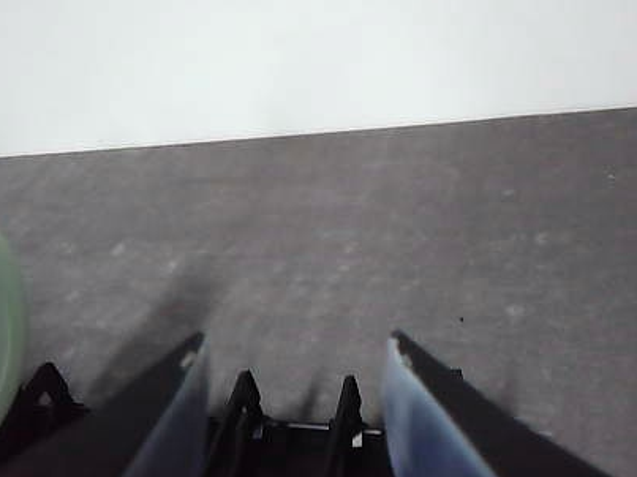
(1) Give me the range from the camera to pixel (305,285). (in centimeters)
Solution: Depth: 63 cm.
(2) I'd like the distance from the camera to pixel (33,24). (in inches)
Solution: Somewhere near 33 in.
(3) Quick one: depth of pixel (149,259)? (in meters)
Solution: It's 0.72 m away.
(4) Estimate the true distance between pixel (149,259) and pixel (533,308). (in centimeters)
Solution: Best guess: 38 cm.
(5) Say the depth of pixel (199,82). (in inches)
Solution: 33 in from the camera.
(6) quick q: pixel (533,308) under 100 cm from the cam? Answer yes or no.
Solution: Yes.
